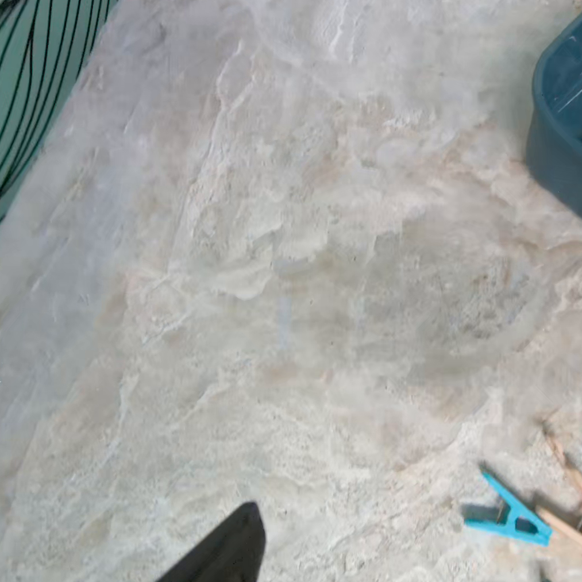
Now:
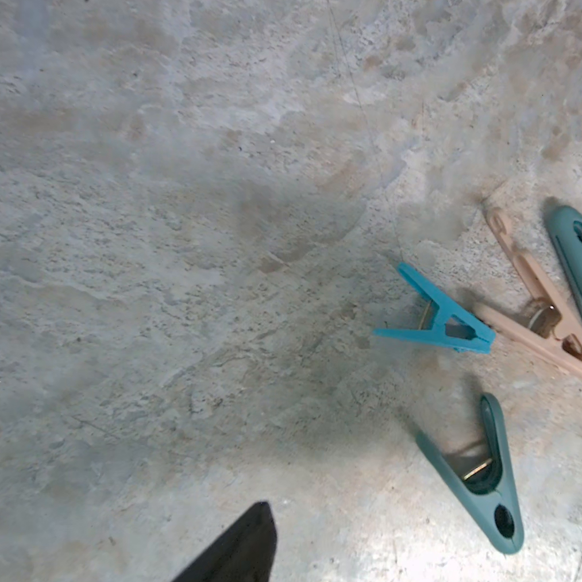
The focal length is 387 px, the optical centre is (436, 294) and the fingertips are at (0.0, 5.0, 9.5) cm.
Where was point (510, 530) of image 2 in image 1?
out of view
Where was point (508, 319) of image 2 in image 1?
[561, 521]
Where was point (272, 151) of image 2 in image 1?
[404, 388]
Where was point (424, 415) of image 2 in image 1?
out of view
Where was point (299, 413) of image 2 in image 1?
[411, 578]
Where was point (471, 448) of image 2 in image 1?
out of view
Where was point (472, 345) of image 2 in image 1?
[535, 538]
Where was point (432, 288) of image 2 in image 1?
[505, 490]
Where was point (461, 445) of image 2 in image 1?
out of view
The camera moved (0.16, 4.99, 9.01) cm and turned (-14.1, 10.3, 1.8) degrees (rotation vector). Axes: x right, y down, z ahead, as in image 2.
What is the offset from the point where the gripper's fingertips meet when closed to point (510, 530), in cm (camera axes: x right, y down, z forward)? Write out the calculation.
In image 1: out of view, so can't triangulate
Depth by eye: about 14.9 cm
Right of the camera: about 2.9 cm
Down from the camera: about 8.5 cm
Offset = (right, down, depth) - fingertips = (2.9, 8.5, 14.9) - (0.0, 5.0, 9.5) = (2.9, 3.5, 5.4) cm
If I closed now, would that point be between the fingertips? no
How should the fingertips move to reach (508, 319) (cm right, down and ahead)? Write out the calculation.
In image 1: (561, 521)
Lens distortion: small, but non-square pixels can throw off triangulation
Depth by eye: about 15.2 cm
Right of the camera = (x - centre x) * depth / focal length = (508 - 436) * 15.2 / 387 = 2.8 cm
Down from the camera = (y - centre y) * depth / focal length = (319 - 294) * 15.2 / 387 = 1.0 cm
Offset = (right, down, depth) - fingertips = (2.8, 1.0, 15.2) - (0.0, 5.0, 9.5) = (2.8, -4.0, 5.7) cm
If I closed now, would that point be between the fingertips? no
